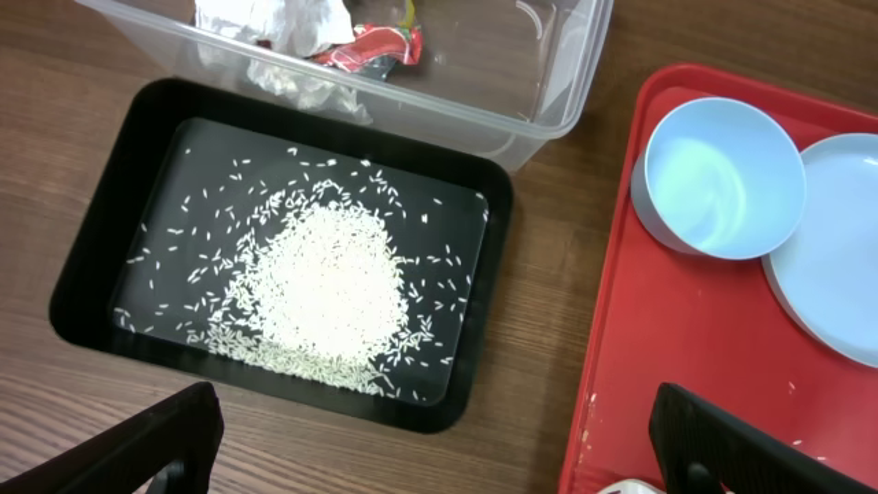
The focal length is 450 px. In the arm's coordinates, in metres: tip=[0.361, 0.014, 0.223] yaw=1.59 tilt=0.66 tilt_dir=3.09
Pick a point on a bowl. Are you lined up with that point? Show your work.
Bowl: pixel (718, 177)
Where the gripper would land if lowered straight down: (417, 358)
Offset right in the image: about 0.241 m
Offset up in the image: about 0.144 m
Image right, in the arm's axes = (cos(yaw), sin(yaw)) = (cos(1.59), sin(1.59)) = (-0.019, 1.000)
Image up, in the arm's axes = (-sin(yaw), cos(yaw)) = (-1.000, -0.019)
Move = offset right * image right + offset up * image up = 0.241 * (-0.019, 1.000) + 0.144 * (-1.000, -0.019) = (-0.149, 0.238) m
Goal = tip + move = (0.361, 0.014) + (-0.149, 0.238) = (0.212, 0.252) m
Length of the move = sqrt((-0.149)^2 + 0.238^2) = 0.281 m
Lined up (within 0.02 m)? 0.281 >= 0.02, so no
